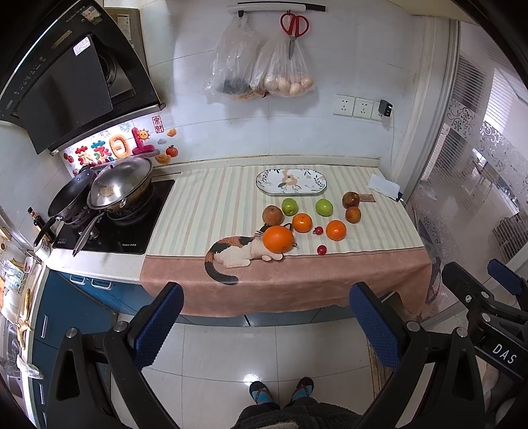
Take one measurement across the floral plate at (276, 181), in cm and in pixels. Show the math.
Physical span ~ 28.0 cm
Opposite edges: (255, 181), (326, 181)
Span in the image = 326 - 255 = 71 px
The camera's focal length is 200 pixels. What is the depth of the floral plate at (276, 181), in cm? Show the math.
Depth = focal length * physical span / span in the image = 200 * 28.0 / 71 = 78.9 cm
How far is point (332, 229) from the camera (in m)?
0.59
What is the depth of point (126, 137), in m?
0.72
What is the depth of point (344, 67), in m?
0.54
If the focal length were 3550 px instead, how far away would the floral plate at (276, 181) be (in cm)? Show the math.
Depth = focal length * physical span / span in the image = 3550 * 28.0 / 71 = 1400.0 cm
